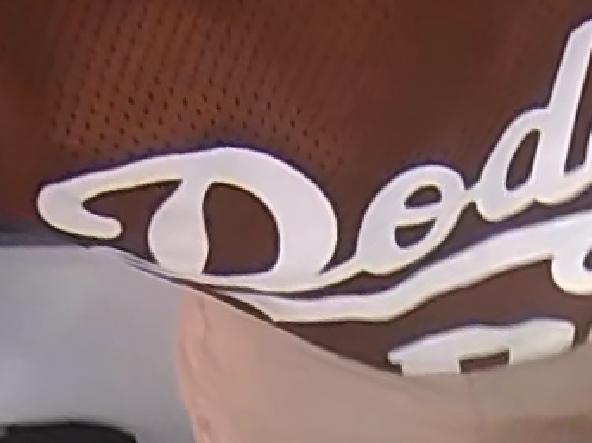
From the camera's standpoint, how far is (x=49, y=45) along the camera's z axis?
24.8 centimetres

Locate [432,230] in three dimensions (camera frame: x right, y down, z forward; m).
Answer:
(0.040, 0.002, 0.307)

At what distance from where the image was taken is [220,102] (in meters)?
0.262

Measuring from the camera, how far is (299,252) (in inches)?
11.81

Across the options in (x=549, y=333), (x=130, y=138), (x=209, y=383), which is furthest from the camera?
(x=209, y=383)

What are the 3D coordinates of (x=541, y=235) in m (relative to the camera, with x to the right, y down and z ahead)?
(0.077, 0.004, 0.326)

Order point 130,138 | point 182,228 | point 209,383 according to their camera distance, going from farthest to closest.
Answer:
point 209,383, point 182,228, point 130,138

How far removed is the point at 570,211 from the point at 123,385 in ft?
3.564

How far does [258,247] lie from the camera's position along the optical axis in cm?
29.8

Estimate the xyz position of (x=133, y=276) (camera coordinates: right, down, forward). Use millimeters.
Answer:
(-194, 69, 1318)

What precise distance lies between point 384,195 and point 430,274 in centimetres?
5.3

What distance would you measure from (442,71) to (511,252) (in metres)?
0.087

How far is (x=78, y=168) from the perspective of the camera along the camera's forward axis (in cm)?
27.0

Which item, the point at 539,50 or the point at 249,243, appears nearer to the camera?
the point at 539,50

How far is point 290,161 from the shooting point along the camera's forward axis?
27.3 cm

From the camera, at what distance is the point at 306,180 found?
27.8 cm

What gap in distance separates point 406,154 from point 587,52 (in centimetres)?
5.4

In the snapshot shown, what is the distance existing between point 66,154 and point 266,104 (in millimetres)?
49

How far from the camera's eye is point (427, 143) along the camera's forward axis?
280 millimetres

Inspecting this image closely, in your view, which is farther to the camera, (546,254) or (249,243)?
(546,254)

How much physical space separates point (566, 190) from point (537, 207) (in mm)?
10

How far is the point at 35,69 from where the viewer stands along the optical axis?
25.1 centimetres

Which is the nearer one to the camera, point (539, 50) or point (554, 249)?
point (539, 50)
